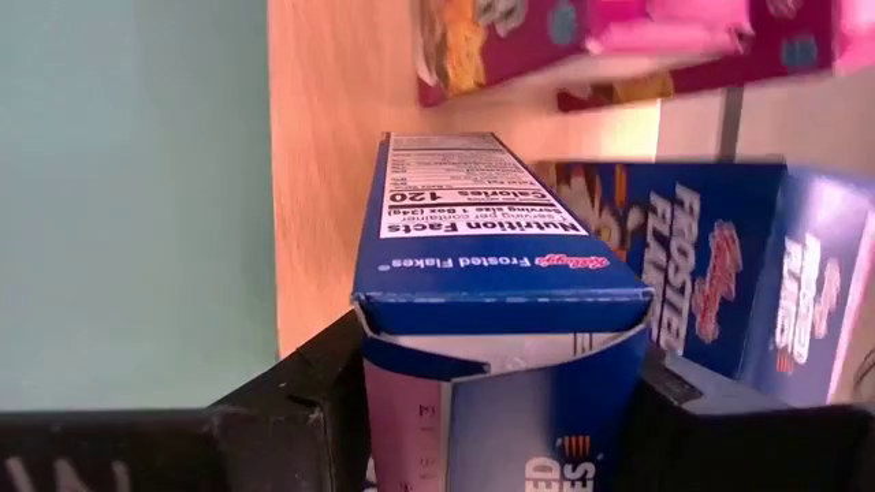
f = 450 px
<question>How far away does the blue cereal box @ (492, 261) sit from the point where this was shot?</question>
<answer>About 73 mm.</answer>
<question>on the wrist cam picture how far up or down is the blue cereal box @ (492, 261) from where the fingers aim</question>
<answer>Up by 28 mm.</answer>
